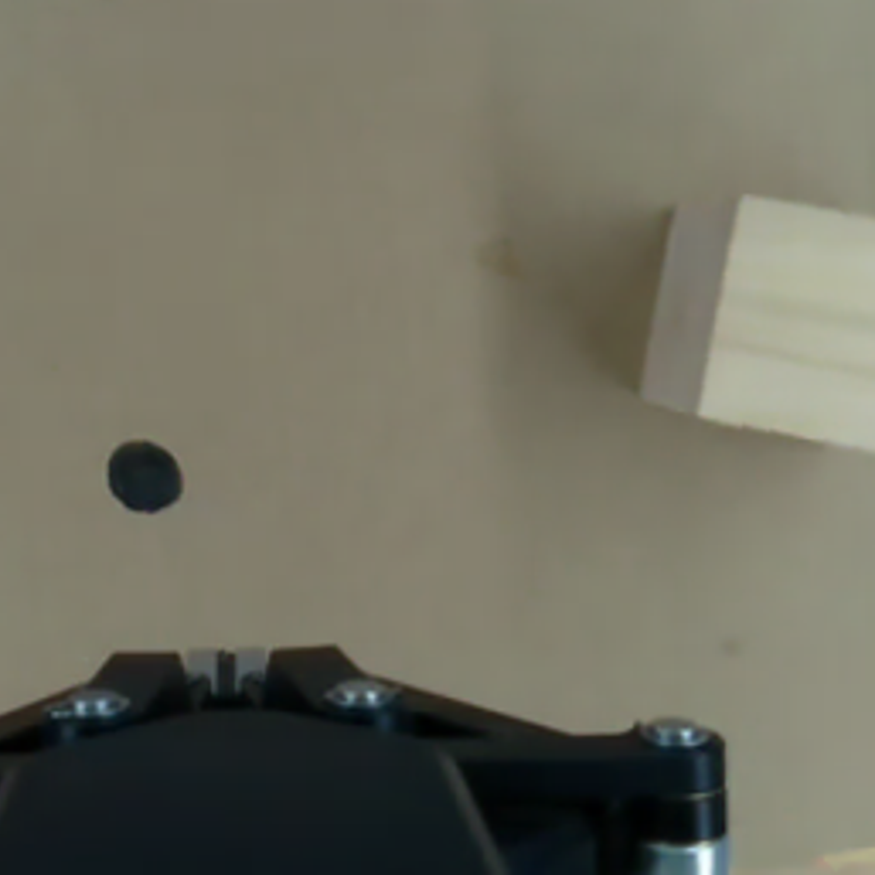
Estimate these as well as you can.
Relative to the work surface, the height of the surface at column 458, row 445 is 0.0 cm.
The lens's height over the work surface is 45.6 cm.
